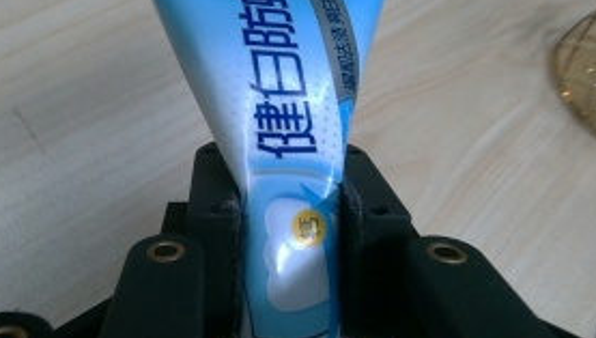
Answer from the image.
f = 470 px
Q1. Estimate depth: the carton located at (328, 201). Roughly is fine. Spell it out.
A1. not in frame

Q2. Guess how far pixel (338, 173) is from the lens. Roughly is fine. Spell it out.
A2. eighty-eight millimetres

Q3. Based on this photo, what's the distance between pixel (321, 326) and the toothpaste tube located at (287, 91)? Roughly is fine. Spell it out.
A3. forty-two millimetres

